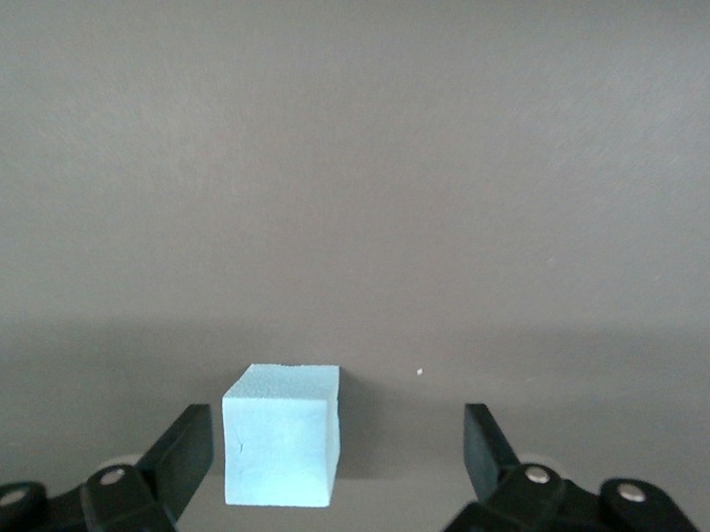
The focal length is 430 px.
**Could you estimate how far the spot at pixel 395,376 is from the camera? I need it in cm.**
28.7 centimetres

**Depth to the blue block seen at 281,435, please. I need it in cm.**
23.2 centimetres

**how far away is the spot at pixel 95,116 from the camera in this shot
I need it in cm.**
27.3 centimetres

